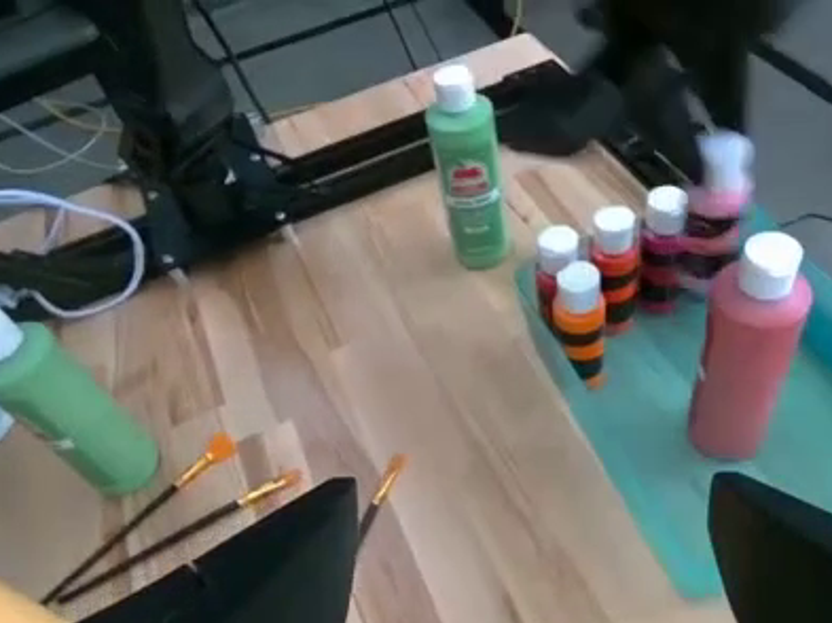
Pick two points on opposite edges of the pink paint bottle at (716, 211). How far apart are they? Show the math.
Physical span ≈ 3.0 cm
Endpoints: (688, 207), (740, 216)
Apparent span = √((740 − 688)² + (216 − 207)²) = 53 px
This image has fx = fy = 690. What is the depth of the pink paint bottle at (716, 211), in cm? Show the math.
Distance from the camera = focal length × physical span / apparent span = 690 × 3.0 / 53 = 39.1 cm
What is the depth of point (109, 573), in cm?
45.3
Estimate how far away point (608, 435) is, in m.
0.471
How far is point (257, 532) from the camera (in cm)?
8.2
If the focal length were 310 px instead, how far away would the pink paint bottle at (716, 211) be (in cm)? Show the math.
Distance from the camera = focal length × physical span / apparent span = 310 × 3.0 / 53 = 17.5 cm
